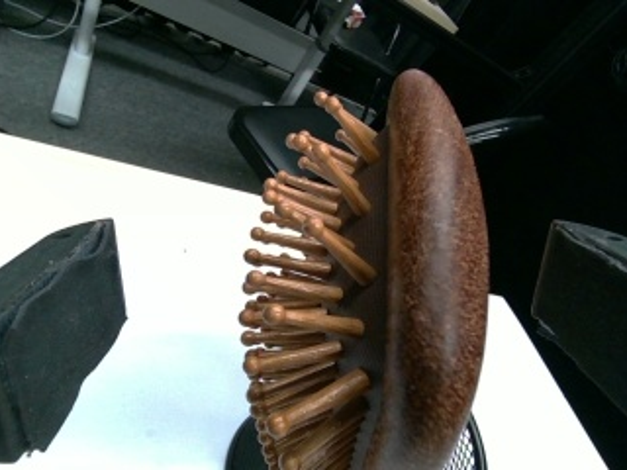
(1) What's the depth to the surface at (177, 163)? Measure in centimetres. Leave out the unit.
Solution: 135.5
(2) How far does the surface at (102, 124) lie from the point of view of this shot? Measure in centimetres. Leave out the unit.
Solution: 128.0
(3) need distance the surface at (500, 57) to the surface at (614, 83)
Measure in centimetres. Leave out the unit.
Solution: 32.0
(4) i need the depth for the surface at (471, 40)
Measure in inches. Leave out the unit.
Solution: 51.0
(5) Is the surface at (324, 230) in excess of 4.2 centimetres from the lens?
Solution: yes
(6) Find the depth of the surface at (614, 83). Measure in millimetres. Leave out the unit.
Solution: 1073
